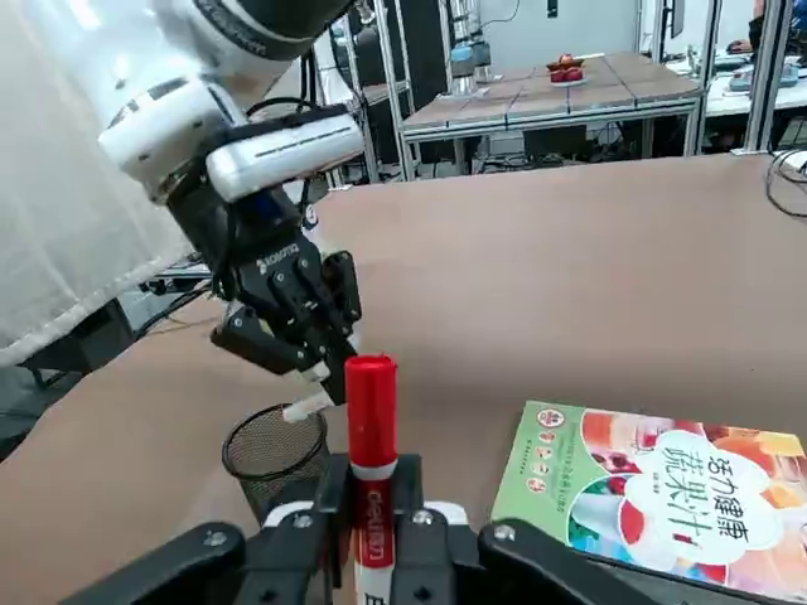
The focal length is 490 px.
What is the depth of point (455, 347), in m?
0.664
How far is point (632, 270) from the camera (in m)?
0.779
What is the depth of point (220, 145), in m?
0.277
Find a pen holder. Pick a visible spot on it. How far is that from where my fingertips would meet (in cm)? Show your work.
Where the fingertips would meet: pixel (378, 475), depth ≈ 15.6 cm
Pen holder: pixel (275, 459), depth ≈ 39.8 cm
Forward = object depth - fingertip depth = 39.8 - 15.6 = 24.2 cm
Right of the fingertips ≈ -9.7 cm
Down from the fingertips ≈ 7.2 cm
Straight-line distance = √(forward² + right² + down²) = √(24.2² + (-9.7)² + 7.2²) = 27.0 cm
